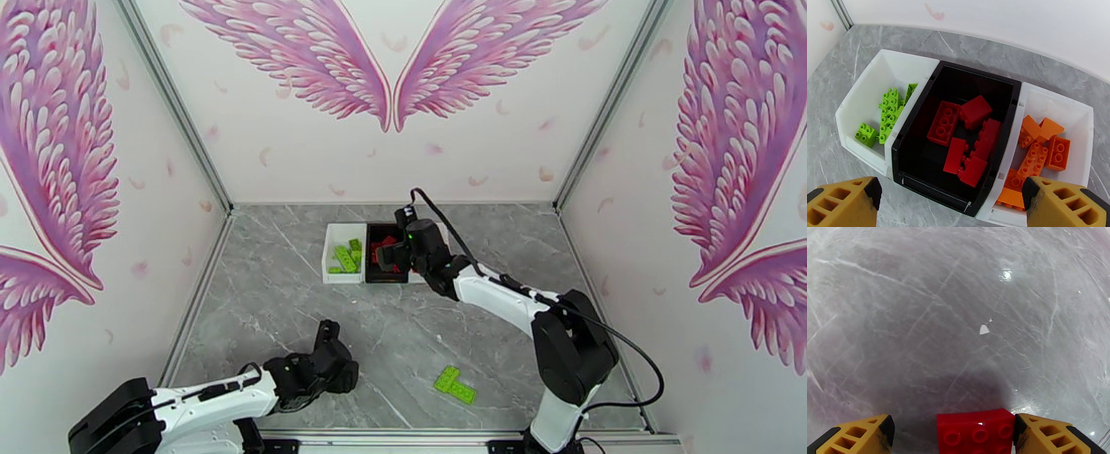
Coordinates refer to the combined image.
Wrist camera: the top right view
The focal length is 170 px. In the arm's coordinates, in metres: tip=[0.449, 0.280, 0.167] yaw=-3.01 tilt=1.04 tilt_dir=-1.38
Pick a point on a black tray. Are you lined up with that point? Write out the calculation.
Black tray: at (962, 74)
Spot straight below the gripper: (963, 194)
Error right in the picture ≈ 0.006 m
Error up in the picture ≈ 0.155 m
Picture right, in the arm's axes = (cos(yaw), sin(yaw)) = (cos(-3.01), sin(-3.01)) = (-0.991, -0.131)
Picture up, in the arm's axes = (-sin(yaw), cos(yaw)) = (0.131, -0.991)
Move = error right × picture right + error up × picture up = 0.006 × (-0.991, -0.131) + 0.155 × (0.131, -0.991) = (0.014, -0.154) m
New position = tip + move = (0.449, 0.280) + (0.014, -0.154) = (0.463, 0.126) m
Distance to move = √(0.014² + (-0.154)²) = 0.155 m
Lined up (within 0.02 m)? 0.155 ≥ 0.02, so no
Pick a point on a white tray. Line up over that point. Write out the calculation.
White tray: at (863, 96)
Spot straight below the gripper: (963, 194)
Error right in the picture ≈ -0.161 m
Error up in the picture ≈ 0.145 m
Picture right, in the arm's axes = (cos(yaw), sin(yaw)) = (cos(-3.01), sin(-3.01)) = (-0.991, -0.131)
Picture up, in the arm's axes = (-sin(yaw), cos(yaw)) = (0.131, -0.991)
Move = error right × picture right + error up × picture up = -0.161 × (-0.991, -0.131) + 0.145 × (0.131, -0.991) = (0.179, -0.123) m
New position = tip + move = (0.449, 0.280) + (0.179, -0.123) = (0.628, 0.157) m
Distance to move = √(0.179² + (-0.123)²) = 0.217 m
Lined up before moving (within 0.02 m)? 0.217 ≥ 0.02, so no
